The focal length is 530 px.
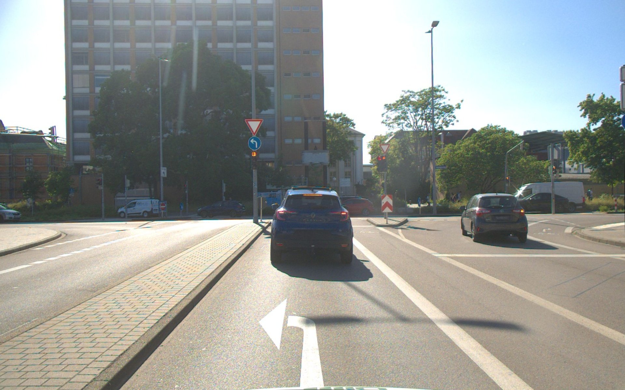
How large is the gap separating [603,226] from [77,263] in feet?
65.6

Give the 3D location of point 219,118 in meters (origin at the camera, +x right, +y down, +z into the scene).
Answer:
(-13.38, -9.57, 71.66)

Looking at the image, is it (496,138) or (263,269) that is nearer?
(263,269)

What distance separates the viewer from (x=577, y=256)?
42.8ft

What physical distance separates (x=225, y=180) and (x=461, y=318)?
191 ft

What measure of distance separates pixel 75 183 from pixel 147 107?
24392mm

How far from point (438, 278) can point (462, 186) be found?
59165 mm

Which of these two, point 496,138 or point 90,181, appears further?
point 90,181

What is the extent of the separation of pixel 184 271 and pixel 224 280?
0.77m

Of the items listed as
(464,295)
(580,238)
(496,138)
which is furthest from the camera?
(496,138)

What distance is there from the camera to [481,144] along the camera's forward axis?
54559mm

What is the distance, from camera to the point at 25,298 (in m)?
7.92

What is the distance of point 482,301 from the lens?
756 centimetres

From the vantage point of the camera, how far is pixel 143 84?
216 feet

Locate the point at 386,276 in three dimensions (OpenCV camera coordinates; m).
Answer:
(1.28, 1.49, 9.74)

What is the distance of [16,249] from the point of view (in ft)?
49.7

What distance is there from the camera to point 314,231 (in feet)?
35.4

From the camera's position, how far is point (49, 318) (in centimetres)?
648

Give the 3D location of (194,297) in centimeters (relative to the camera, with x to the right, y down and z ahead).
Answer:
(-166, 136, 708)

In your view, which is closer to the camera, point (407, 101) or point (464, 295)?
point (464, 295)

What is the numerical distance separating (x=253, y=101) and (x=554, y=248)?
53.6 metres

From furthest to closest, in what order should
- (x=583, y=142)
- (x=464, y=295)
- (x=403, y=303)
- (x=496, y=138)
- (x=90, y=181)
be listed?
(x=90, y=181), (x=583, y=142), (x=496, y=138), (x=464, y=295), (x=403, y=303)

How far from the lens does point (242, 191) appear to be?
69291mm
